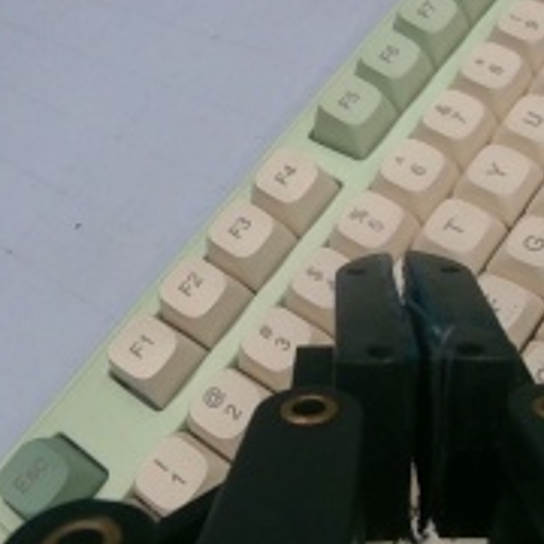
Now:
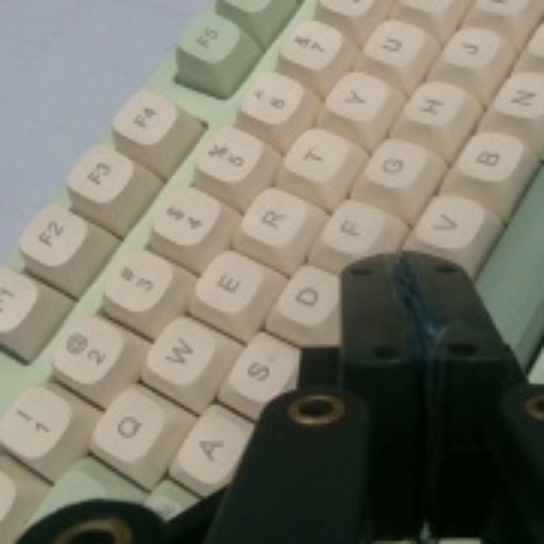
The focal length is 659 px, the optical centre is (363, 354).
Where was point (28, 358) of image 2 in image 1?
[160, 404]
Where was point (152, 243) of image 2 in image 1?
[287, 300]
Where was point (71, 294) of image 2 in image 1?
[205, 345]
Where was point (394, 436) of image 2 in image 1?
on the gripper
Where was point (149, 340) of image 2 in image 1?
hidden
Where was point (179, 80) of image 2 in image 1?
[315, 137]
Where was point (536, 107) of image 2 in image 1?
out of view
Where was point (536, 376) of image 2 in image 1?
out of view
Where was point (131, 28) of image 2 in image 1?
[251, 74]
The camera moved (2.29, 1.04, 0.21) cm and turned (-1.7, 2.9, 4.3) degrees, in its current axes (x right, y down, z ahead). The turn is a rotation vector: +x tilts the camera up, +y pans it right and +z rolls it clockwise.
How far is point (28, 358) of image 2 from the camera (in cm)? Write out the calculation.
In image 1: (160, 404)
Lens distortion: small
Without the rotation = (160, 404) rotated by (1.7, -2.9, -4.3) degrees = (127, 402)
Disparity in x = 127 − 28 = 99 px
Pixels from centre = 127 − 363 = -236 px
Depth = (focal length × move right − pixels from centre × move ahead) ÷ disparity = (659 × 2.29 − (-236) × 0.21) ÷ 99 = (1509.11 − (-49.56)) ÷ 99 = 1558.67 ÷ 99 = 15.7 cm
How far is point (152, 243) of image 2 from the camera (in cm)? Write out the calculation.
In image 1: (287, 300)
Lens distortion: small
Without the rotation = (287, 300) rotated by (1.7, -2.9, -4.3) degrees = (248, 287)
Disparity in x = 248 − 152 = 96 px
Pixels from centre = 248 − 363 = -115 px
Depth = (focal length × move right − pixels from centre × move ahead) ÷ disparity = (659 × 2.29 − (-115) × 0.21) ÷ 96 = (1509.11 − (-24.15)) ÷ 96 = 1533.26 ÷ 96 = 16.0 cm
